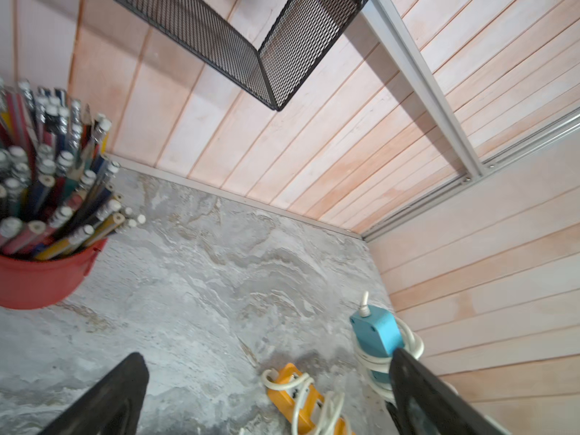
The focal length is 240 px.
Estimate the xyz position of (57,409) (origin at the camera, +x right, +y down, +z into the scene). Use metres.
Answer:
(-0.218, 0.168, 0.205)

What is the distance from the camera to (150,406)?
0.255 metres

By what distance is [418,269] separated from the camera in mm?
819

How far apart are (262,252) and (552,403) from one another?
0.728 metres

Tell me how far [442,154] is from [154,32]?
2.227 feet

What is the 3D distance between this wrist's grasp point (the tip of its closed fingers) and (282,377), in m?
0.318

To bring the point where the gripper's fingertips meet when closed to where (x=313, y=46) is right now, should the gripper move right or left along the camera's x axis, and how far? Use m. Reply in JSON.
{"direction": "right", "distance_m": 0.028}

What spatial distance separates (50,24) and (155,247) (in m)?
0.264

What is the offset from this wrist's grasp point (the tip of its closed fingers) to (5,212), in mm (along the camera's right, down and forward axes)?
(-153, -55, 31)

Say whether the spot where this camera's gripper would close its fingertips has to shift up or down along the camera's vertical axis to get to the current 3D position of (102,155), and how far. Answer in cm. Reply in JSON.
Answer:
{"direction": "up", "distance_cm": 9.5}

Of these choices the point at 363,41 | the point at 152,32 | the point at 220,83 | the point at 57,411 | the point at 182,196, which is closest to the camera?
the point at 57,411

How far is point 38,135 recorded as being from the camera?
0.166 m

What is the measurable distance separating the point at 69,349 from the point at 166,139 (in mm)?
300

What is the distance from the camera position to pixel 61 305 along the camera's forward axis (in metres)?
0.242

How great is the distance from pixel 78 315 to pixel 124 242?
99 millimetres

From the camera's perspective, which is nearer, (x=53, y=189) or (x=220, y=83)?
(x=53, y=189)

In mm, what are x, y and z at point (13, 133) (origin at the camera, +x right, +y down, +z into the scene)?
(-192, -55, 153)

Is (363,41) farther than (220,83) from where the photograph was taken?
Yes

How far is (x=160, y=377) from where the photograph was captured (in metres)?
0.274

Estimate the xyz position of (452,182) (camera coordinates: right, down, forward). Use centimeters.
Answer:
(48.0, -9.7, 77.6)

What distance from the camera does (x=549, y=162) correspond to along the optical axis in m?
0.668

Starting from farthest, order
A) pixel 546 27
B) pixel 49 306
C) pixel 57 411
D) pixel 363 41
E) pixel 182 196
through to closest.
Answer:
1. pixel 546 27
2. pixel 182 196
3. pixel 363 41
4. pixel 49 306
5. pixel 57 411

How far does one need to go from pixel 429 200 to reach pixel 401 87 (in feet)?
1.461

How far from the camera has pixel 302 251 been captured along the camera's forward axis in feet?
1.944

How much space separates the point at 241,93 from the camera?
37.8 centimetres

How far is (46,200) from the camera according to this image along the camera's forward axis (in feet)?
0.461

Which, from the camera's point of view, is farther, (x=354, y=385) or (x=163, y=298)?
(x=354, y=385)
